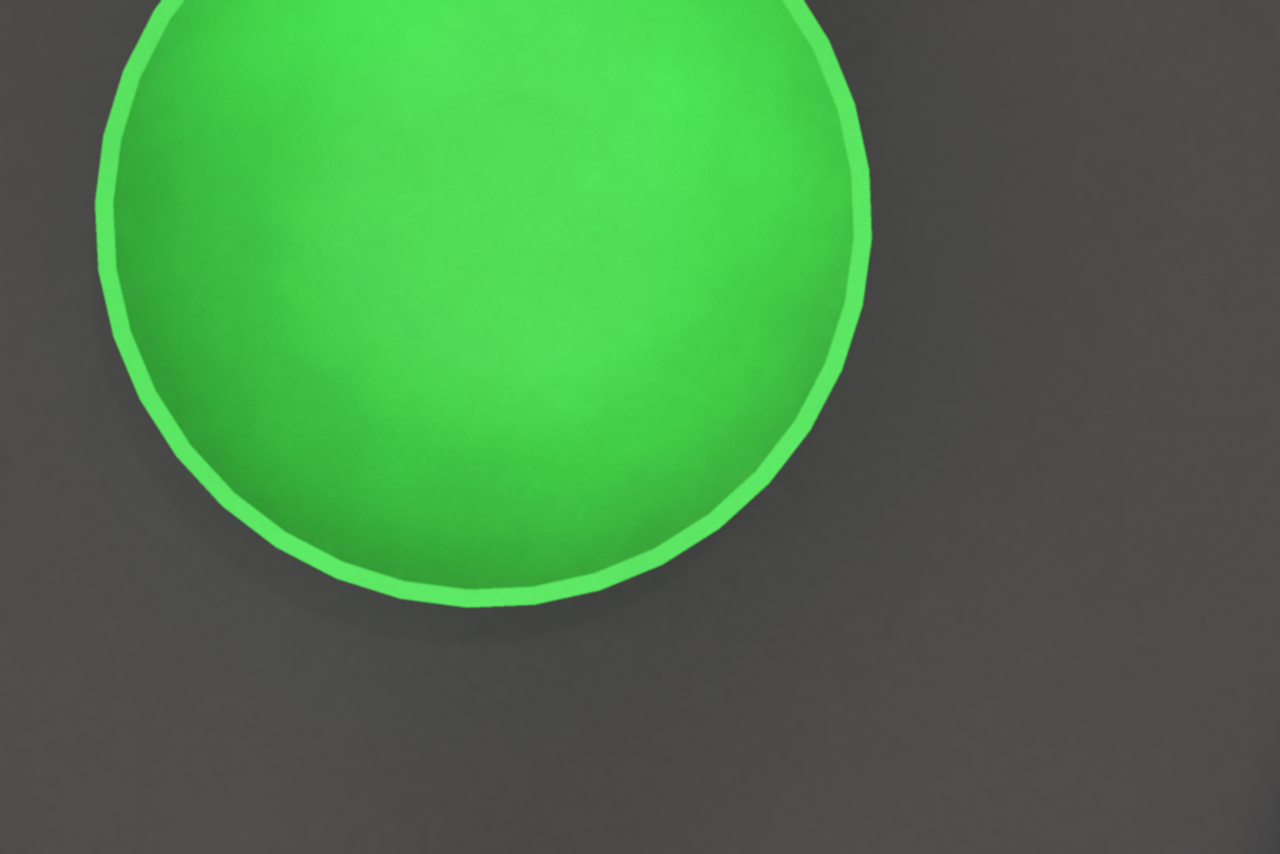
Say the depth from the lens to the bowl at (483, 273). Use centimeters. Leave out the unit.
45.7
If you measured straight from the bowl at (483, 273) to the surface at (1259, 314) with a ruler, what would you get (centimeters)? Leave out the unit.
14.6
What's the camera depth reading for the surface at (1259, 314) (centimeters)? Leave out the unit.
46.2
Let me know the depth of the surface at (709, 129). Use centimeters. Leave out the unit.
44.9
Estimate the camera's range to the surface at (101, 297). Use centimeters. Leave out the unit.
46.2
